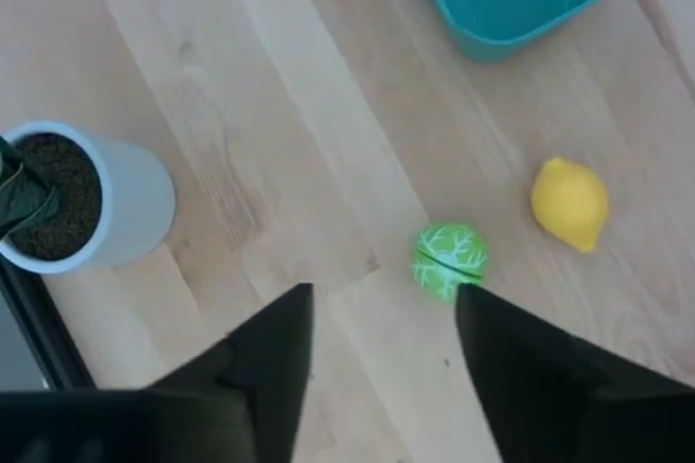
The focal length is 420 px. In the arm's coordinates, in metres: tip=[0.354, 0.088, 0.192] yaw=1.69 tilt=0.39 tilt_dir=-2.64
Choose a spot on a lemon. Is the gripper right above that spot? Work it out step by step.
Lemon: at (569, 204)
Going straight down, the gripper lands at: (408, 263)
Error right in the picture ≈ 0.097 m
Error up in the picture ≈ 0.038 m
Picture right, in the arm's axes = (cos(yaw), sin(yaw)) = (cos(1.69), sin(1.69)) = (-0.119, 0.993)
Picture up, in the arm's axes = (-sin(yaw), cos(yaw)) = (-0.993, -0.119)
Move = error right * picture right + error up * picture up = 0.097 * (-0.119, 0.993) + 0.038 * (-0.993, -0.119) = (-0.049, 0.092) m
Goal = tip + move = (0.354, 0.088) + (-0.049, 0.092) = (0.305, 0.180) m
Distance to move = sqrt((-0.049)^2 + 0.092^2) = 0.104 m
Lined up (within 0.02 m)? 0.104 >= 0.02, so no
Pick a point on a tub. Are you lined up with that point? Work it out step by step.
Tub: at (510, 24)
Going straight down, the gripper lands at: (408, 263)
Error right in the picture ≈ 0.070 m
Error up in the picture ≈ 0.164 m
Picture right, in the arm's axes = (cos(yaw), sin(yaw)) = (cos(1.69), sin(1.69)) = (-0.119, 0.993)
Picture up, in the arm's axes = (-sin(yaw), cos(yaw)) = (-0.993, -0.119)
Move = error right * picture right + error up * picture up = 0.070 * (-0.119, 0.993) + 0.164 * (-0.993, -0.119) = (-0.171, 0.050) m
Goal = tip + move = (0.354, 0.088) + (-0.171, 0.050) = (0.183, 0.138) m
Distance to move = sqrt((-0.171)^2 + 0.050^2) = 0.178 m
Lined up (within 0.02 m)? 0.178 >= 0.02, so no
